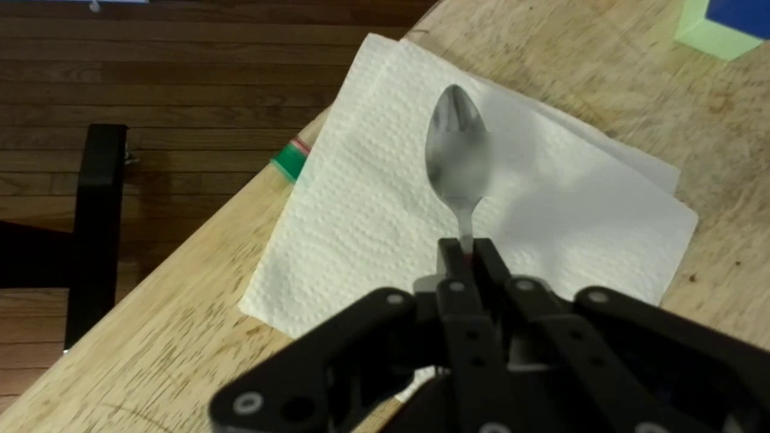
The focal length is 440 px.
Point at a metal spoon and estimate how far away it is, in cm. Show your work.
Location: (458, 161)
Endpoints: (426, 169), (490, 169)
Span in the image = 490 - 426 = 64 px
True span ~ 2.5 cm
Depth = focal length * true span / span in the image = 440 * 2.5 / 64 = 17.2 cm
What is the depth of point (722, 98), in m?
0.23
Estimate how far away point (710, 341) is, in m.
0.10
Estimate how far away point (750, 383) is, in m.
0.09
